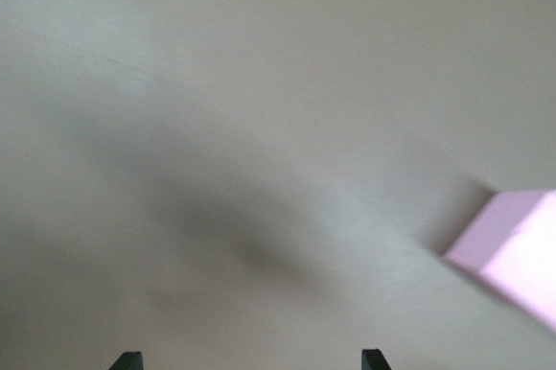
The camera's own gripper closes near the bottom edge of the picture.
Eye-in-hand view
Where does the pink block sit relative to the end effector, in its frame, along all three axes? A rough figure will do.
16 cm to the right, 4 cm up, 6 cm forward
